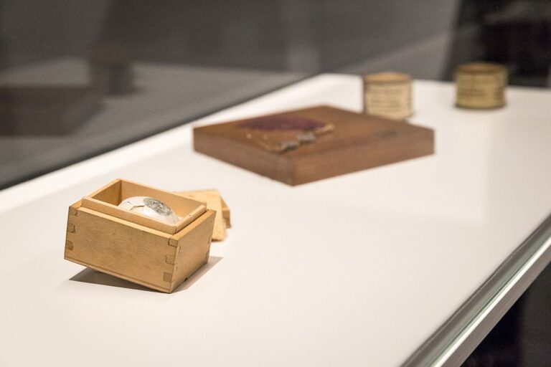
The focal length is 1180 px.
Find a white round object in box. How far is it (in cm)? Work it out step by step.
Pixel: (150, 208)
Opposite edges: (123, 200), (178, 218)
Size in the image = sqrt((178 - 123)^2 + (218 - 200)^2) = 58 px
Actual size ≈ 4.3 cm
Depth = focal length * actual size / size in the image = 1180 * 4.3 / 58 = 87.5 cm
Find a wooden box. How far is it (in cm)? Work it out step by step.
Pixel: (318, 153)
Opposite edges: (196, 147), (432, 140)
Size in the image = sqrt((432 - 196)^2 + (147 - 140)^2) = 236 px
Actual size ≈ 23.2 cm
Depth = focal length * actual size / size in the image = 1180 * 23.2 / 236 = 116.0 cm
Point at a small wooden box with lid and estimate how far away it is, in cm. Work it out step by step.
Pixel: (139, 236)
Opposite edges: (67, 226), (209, 246)
Size in the image = sqrt((209 - 67)^2 + (246 - 226)^2) = 143 px
Actual size ≈ 10.5 cm
Depth = focal length * actual size / size in the image = 1180 * 10.5 / 143 = 86.6 cm
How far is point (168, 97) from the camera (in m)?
1.369
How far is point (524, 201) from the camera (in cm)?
103.5
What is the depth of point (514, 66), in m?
1.539
